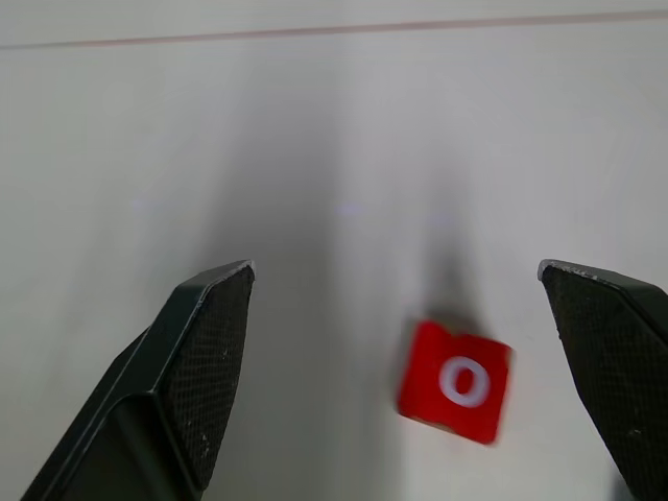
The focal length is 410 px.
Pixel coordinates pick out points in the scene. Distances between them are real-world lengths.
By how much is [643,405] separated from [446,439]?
0.253ft

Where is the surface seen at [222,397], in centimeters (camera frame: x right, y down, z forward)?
(-2.0, 2.7, 7.7)

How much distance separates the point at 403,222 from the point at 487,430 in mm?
80

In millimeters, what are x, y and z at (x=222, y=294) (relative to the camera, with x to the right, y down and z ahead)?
(-21, 9, 81)

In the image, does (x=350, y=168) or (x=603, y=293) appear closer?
(x=603, y=293)

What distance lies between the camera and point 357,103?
194mm

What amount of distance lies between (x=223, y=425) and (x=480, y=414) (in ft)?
0.291

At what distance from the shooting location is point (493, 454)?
128mm

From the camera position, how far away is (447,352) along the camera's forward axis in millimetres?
139

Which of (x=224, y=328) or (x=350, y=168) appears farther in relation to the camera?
(x=350, y=168)

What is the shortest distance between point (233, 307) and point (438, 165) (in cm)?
12.1

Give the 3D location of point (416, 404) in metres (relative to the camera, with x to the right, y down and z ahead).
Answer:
(0.029, 0.051, 0.135)

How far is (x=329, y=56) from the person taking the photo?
20.8 centimetres

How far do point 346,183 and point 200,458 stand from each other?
0.426 ft

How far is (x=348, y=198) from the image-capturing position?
174 mm

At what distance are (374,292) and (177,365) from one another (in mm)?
102

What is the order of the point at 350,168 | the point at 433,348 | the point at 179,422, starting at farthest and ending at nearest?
the point at 350,168
the point at 433,348
the point at 179,422

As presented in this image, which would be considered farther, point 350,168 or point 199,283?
point 350,168

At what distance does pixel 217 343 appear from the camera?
76mm

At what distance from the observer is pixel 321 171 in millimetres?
180

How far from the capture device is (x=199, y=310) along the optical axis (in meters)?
0.071

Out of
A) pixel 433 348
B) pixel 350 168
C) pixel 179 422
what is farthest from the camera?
pixel 350 168

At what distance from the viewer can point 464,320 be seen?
146 millimetres
